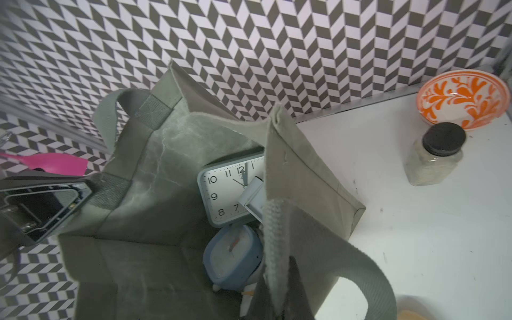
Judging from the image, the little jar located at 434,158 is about 12 cm long.
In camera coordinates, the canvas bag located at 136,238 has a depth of 26 cm.
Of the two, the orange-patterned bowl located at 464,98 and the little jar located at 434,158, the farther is the orange-patterned bowl.
